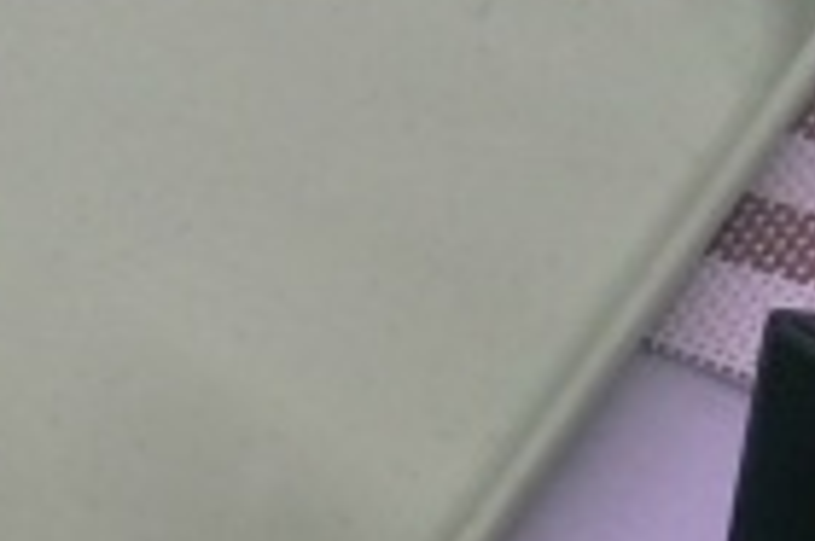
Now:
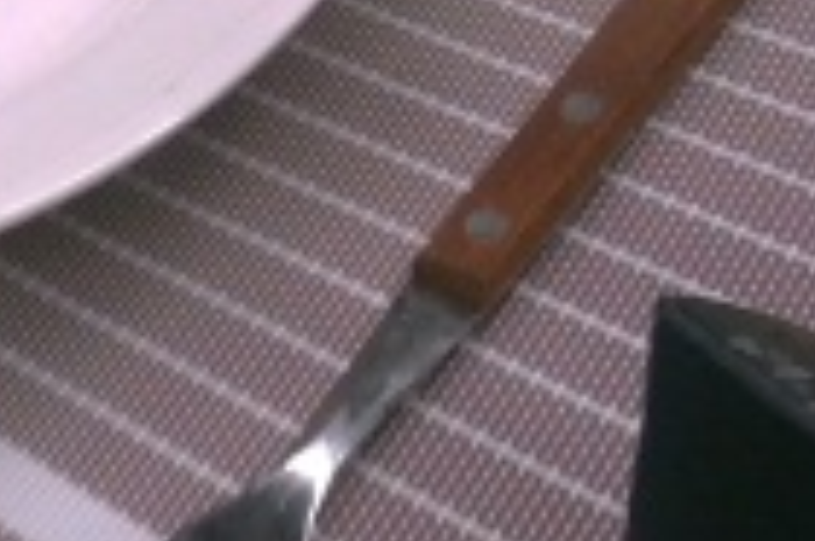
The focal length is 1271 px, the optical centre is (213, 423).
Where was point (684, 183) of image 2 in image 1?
out of view
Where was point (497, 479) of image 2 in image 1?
out of view
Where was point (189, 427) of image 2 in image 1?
out of view
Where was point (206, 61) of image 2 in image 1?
out of view
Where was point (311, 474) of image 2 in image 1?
out of view
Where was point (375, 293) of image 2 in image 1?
out of view
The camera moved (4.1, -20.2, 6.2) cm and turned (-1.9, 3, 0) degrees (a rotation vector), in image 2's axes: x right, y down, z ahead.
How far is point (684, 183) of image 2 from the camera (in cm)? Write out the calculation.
Match in image 1: out of view, so can't triangulate
Depth ≈ 20.1 cm
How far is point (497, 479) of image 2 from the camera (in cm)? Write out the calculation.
Match in image 1: out of view, so can't triangulate
Depth ≈ 18.1 cm
